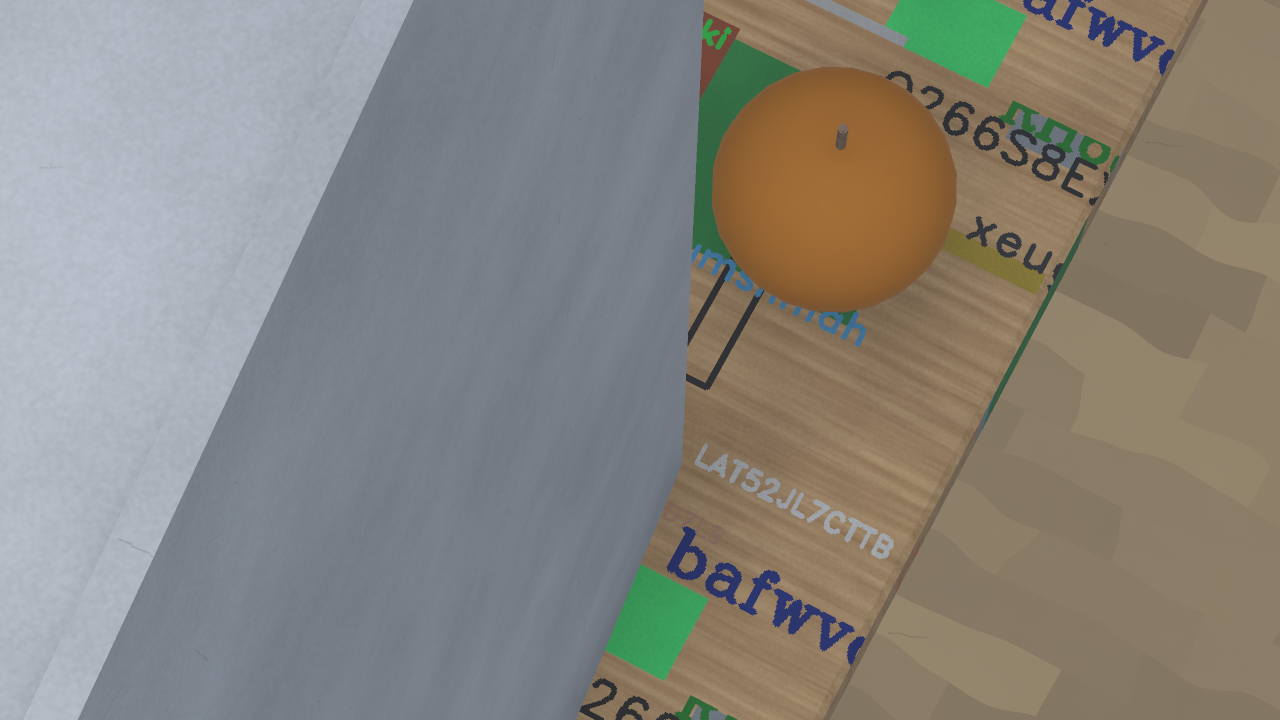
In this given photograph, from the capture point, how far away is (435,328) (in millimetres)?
455

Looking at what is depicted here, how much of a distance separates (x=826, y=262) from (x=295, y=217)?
0.46 m

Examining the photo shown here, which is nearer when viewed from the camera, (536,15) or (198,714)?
(198,714)

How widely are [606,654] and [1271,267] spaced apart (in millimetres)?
805

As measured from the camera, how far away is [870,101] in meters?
0.81

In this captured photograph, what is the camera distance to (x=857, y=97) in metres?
0.81

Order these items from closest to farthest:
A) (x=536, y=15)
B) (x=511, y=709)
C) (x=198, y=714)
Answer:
(x=198, y=714) → (x=536, y=15) → (x=511, y=709)

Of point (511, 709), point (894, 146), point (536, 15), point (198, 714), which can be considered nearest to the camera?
point (198, 714)

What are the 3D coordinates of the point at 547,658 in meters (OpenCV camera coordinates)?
(-0.020, 0.065, 0.716)

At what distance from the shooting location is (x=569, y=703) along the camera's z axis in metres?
0.79

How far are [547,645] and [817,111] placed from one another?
0.17 m

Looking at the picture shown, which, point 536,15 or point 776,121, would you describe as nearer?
point 536,15

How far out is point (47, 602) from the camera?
0.35 meters

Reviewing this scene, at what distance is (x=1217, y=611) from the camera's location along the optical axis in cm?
150.3

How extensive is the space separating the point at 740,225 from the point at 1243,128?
0.81m

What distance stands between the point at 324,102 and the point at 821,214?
1.465ft

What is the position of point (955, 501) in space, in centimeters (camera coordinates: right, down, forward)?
(14.5, 6.5, 152.0)

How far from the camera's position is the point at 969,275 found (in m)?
0.86

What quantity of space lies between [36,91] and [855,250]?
18.00 inches

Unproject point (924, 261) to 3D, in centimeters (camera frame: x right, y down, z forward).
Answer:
(7.1, -2.5, 82.4)

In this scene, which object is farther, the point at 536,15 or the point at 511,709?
the point at 511,709

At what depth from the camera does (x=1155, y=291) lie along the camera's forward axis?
155.5 centimetres

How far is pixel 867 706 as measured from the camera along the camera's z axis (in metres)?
1.49
